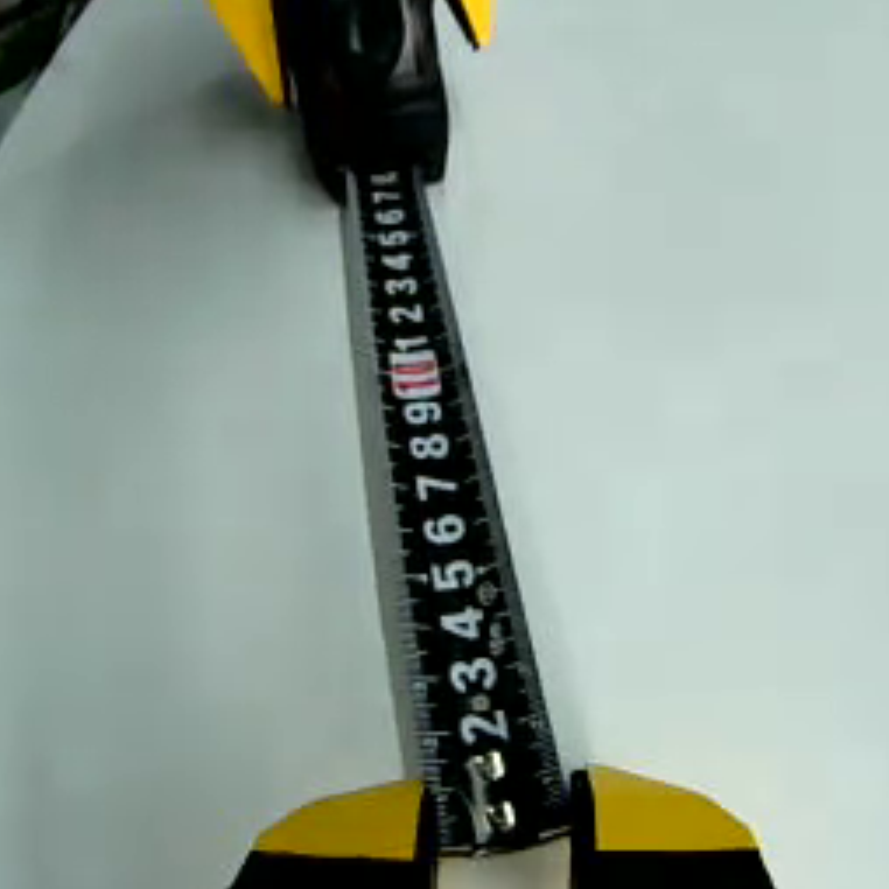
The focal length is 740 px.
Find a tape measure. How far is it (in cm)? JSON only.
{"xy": [463, 656], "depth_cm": 13.1}
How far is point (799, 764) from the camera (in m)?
0.12
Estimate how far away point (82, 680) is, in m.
0.14
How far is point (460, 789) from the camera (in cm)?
11.4
